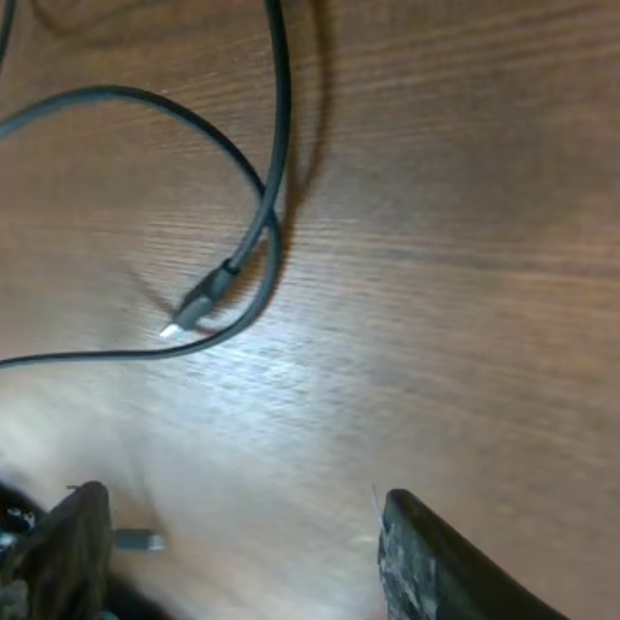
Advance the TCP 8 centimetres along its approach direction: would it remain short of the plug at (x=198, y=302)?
Yes

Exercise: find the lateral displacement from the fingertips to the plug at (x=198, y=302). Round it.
2 centimetres left

